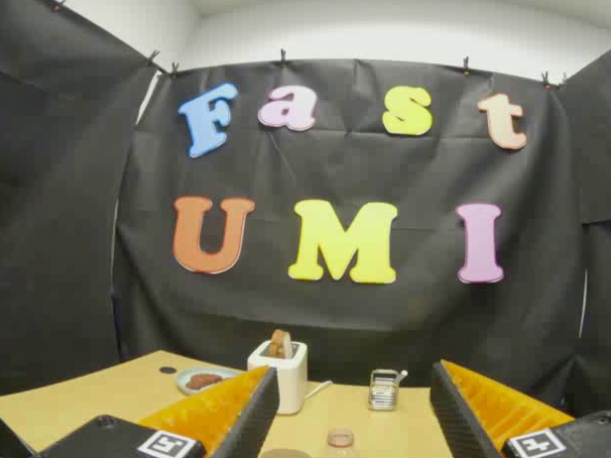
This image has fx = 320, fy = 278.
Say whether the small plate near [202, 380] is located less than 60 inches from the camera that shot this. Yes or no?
Yes.
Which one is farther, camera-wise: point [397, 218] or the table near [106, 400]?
Point [397, 218].
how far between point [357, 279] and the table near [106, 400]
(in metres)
About 0.856 metres.
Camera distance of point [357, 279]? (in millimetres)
About 1001 millimetres.
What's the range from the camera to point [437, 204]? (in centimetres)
About 101.3 centimetres.
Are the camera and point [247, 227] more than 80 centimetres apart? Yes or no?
Yes.
